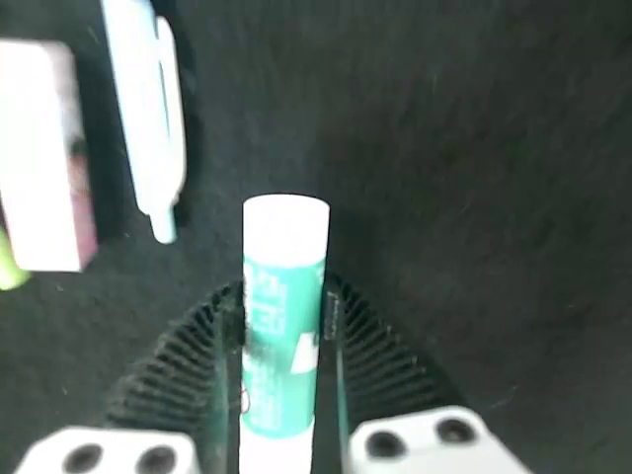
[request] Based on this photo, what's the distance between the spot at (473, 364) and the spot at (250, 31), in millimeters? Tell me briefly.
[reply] The straight-line distance between the spot at (473, 364) and the spot at (250, 31) is 134 millimeters.
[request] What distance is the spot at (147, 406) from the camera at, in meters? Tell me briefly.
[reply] The spot at (147, 406) lies at roughly 0.085 meters from the camera.
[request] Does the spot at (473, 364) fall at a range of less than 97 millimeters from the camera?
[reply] no
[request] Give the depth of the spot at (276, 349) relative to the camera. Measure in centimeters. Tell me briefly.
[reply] The range from the camera to the spot at (276, 349) is 12.3 centimeters.
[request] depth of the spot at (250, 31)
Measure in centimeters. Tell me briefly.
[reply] The spot at (250, 31) is at a depth of 12.2 centimeters.
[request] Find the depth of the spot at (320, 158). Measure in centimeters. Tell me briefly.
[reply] Measured from the camera, the spot at (320, 158) is 13.5 centimeters away.
